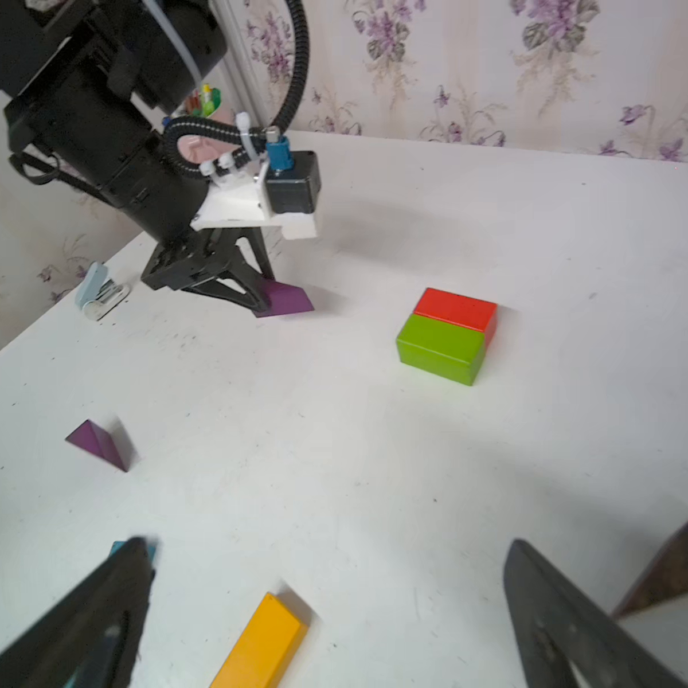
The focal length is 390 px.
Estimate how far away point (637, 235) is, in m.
0.334
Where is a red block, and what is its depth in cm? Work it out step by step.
Location: (464, 311)
Endpoints: (423, 294), (495, 326)
Apparent size = sqrt((495 - 423)**2 + (326 - 294)**2) = 79 px
Physical size ~ 6.1 cm
Distance = focal length * physical size / apparent size = 390 * 6.1 / 79 = 30.1 cm
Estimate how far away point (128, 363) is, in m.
0.444
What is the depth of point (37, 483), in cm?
37.7
